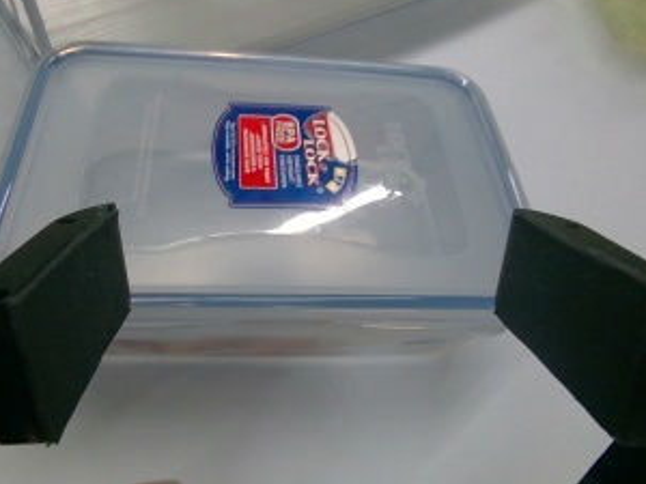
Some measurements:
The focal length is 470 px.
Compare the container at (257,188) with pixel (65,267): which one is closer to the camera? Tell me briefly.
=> Pixel (65,267) is nearer the lens.
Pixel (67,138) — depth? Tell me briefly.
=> Pixel (67,138) sits about 0.163 m away.
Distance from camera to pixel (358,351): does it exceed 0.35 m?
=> no
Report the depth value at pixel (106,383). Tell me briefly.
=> Roughly 0.183 m.
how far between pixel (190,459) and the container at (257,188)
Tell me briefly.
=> Roughly 0.107 m in a straight line.
